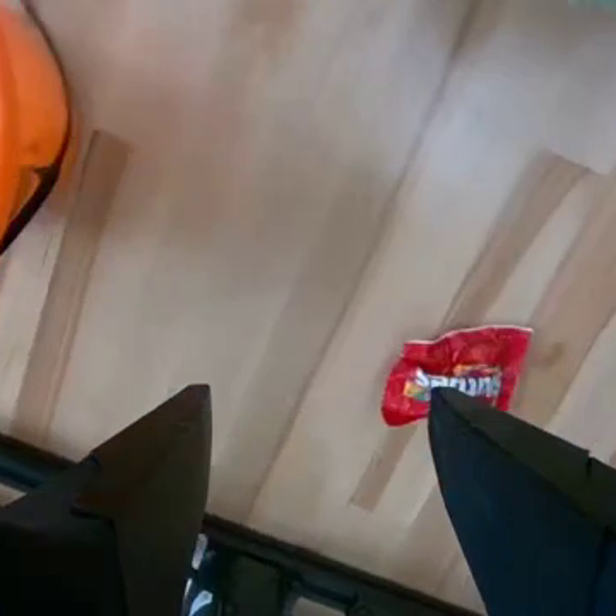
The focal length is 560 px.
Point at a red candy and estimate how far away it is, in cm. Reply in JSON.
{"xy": [469, 361], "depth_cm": 30.5}
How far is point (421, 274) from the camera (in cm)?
30.9
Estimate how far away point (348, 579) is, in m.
0.353
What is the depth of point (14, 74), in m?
0.175
